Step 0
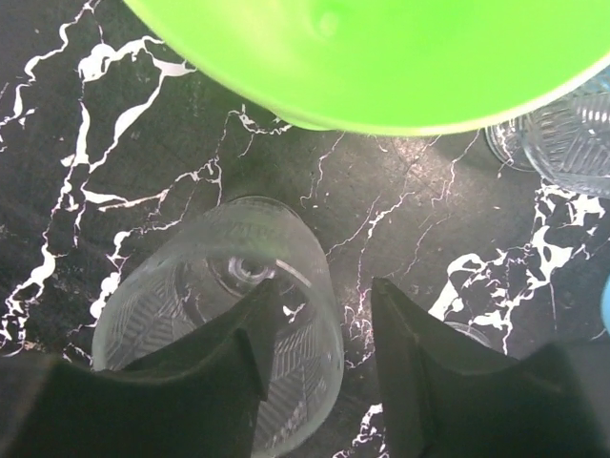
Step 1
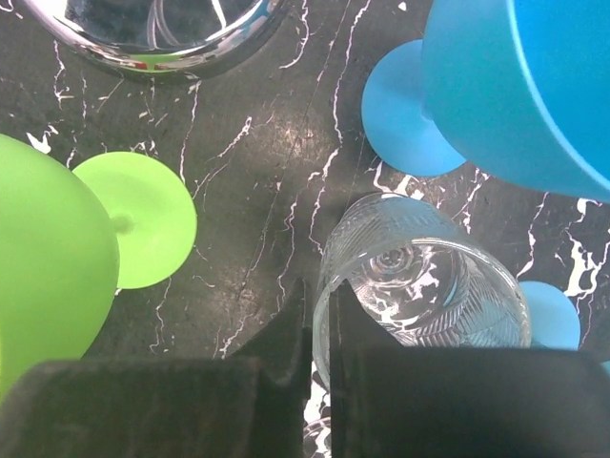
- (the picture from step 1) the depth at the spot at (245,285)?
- 23.9 cm
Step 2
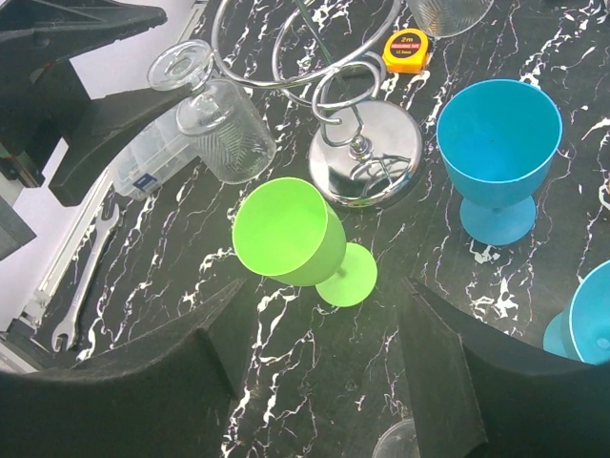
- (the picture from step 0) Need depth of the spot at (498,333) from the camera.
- 23.9 cm
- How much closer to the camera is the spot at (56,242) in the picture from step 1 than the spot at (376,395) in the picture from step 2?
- 32.3 cm
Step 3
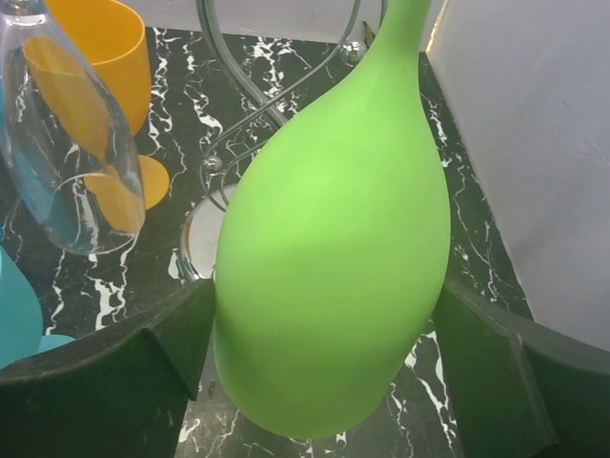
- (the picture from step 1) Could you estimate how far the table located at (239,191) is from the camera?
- 23.2 cm
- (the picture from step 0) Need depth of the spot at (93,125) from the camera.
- 20.8 cm
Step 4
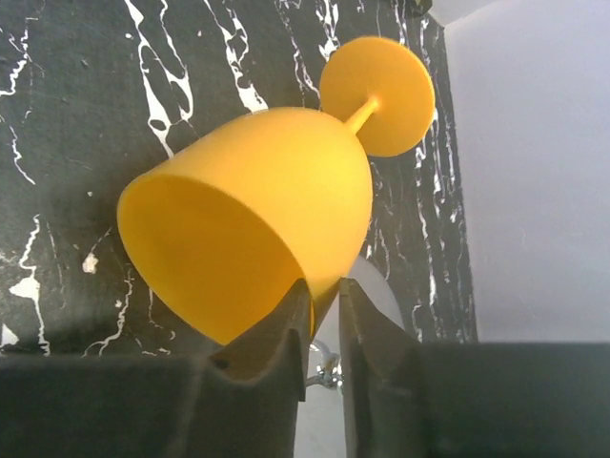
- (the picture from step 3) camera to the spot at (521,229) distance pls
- 41.5 cm
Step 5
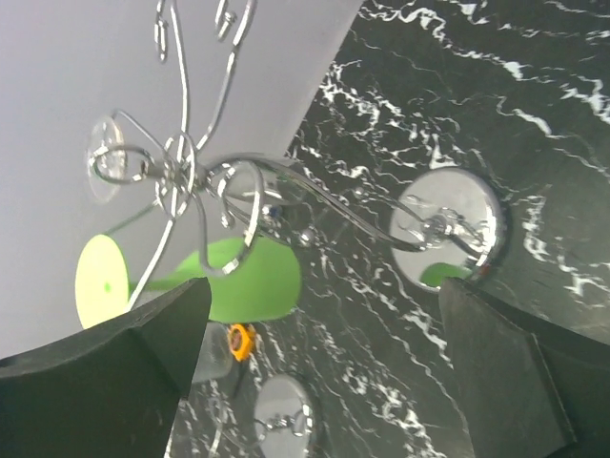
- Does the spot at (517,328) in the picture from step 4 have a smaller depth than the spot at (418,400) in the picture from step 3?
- no
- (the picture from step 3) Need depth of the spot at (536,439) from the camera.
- 7.1 cm
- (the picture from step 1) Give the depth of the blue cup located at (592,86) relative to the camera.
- 13.2 cm
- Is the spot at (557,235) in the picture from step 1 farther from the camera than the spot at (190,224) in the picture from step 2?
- no
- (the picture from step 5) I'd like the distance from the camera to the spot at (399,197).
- 50.9 cm
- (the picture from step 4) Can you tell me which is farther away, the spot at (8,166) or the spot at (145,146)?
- the spot at (145,146)
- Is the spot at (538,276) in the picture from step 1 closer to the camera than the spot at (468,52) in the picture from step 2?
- yes
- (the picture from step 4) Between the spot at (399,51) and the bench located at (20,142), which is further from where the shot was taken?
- the spot at (399,51)
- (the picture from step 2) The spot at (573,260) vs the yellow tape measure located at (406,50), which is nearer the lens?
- the spot at (573,260)
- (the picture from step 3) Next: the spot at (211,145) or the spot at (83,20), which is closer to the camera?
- the spot at (83,20)
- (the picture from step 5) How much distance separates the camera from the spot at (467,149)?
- 45.4 cm
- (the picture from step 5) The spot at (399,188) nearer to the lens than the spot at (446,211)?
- no
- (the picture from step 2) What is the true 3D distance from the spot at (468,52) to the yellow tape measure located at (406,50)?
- 7.7 cm
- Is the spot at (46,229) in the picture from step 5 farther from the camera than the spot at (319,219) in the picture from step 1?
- yes
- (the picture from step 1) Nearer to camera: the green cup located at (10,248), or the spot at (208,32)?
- the green cup located at (10,248)
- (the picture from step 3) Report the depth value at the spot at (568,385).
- 6.3 cm
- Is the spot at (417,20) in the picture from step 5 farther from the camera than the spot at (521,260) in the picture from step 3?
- yes
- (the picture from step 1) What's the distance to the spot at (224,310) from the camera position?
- 24.0 cm
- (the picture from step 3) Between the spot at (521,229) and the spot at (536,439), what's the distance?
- 39.2 cm
